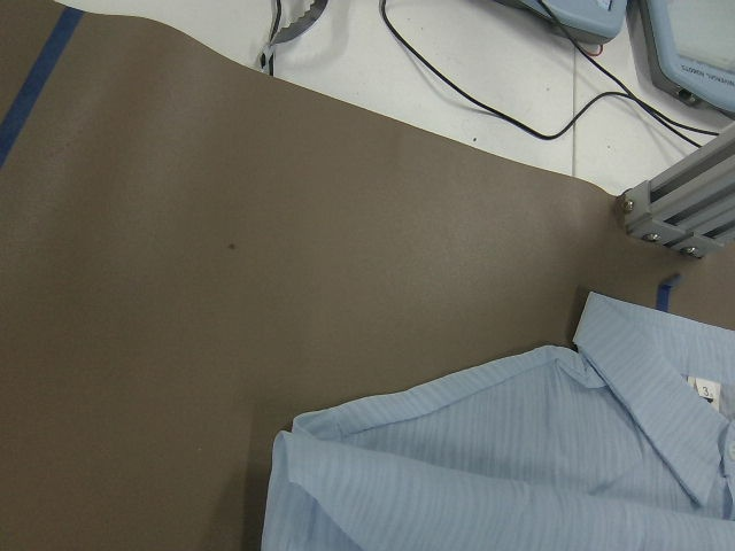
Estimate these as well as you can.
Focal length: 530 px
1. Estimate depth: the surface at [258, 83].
12.7 in
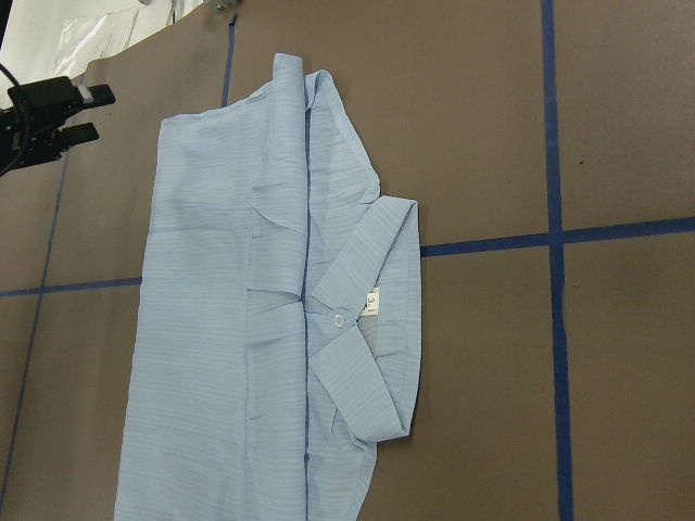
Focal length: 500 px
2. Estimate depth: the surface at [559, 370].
14.1 in
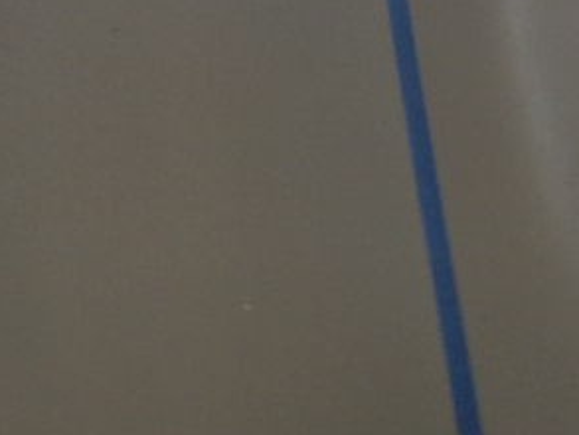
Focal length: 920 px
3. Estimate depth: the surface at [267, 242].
15.7 in
